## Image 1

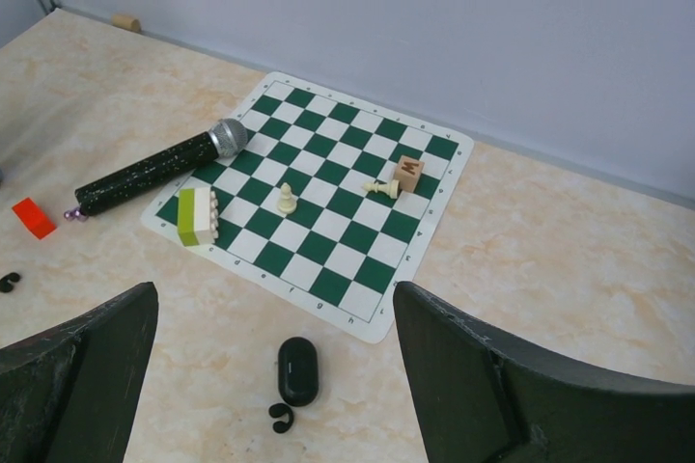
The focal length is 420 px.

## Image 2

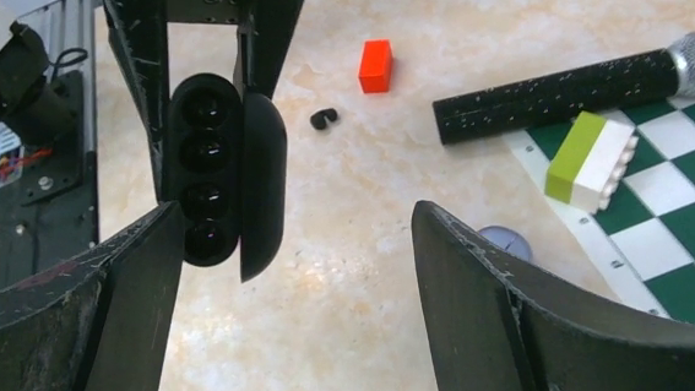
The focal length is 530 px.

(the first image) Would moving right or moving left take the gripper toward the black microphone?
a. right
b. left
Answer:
b
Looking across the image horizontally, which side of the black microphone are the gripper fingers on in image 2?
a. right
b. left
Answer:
b
